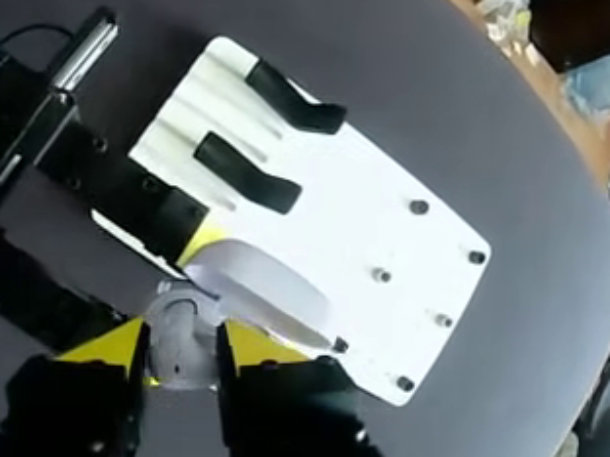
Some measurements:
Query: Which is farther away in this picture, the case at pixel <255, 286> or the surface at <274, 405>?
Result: case at pixel <255, 286>
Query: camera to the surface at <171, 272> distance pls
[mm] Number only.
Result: 263
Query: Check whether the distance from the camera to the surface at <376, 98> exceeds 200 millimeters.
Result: yes
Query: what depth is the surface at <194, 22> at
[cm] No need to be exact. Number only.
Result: 27
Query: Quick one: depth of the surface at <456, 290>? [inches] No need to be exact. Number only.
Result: 13
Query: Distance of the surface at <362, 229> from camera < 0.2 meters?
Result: no
